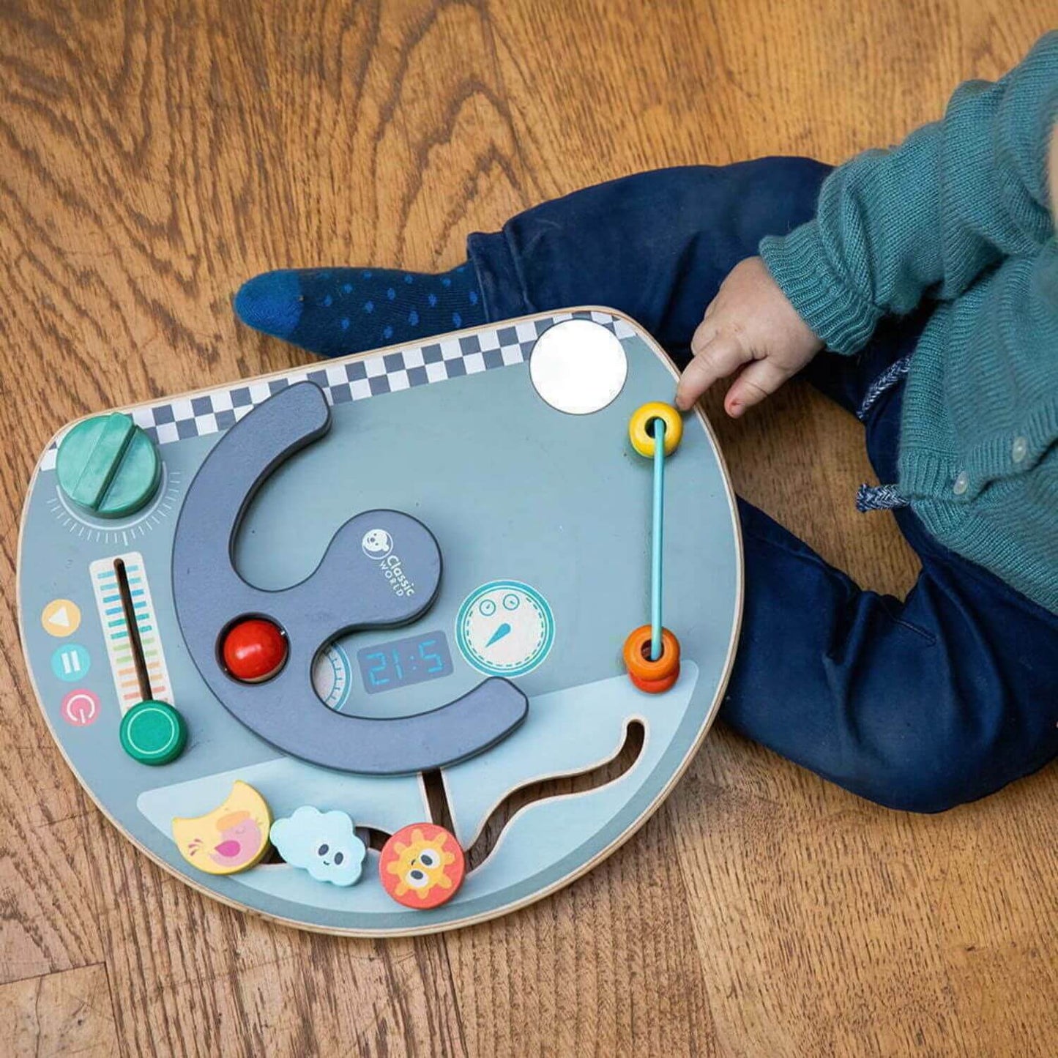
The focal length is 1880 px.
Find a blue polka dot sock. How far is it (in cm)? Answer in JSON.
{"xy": [358, 307], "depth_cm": 97.1}
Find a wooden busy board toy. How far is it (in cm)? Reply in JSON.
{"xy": [389, 616], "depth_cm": 90.3}
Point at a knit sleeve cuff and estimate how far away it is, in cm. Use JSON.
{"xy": [819, 290], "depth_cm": 92.2}
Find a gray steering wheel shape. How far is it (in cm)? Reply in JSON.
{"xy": [318, 608], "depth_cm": 90.0}
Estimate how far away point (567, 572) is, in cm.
92.0
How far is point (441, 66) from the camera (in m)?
1.06
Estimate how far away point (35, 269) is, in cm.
101.5
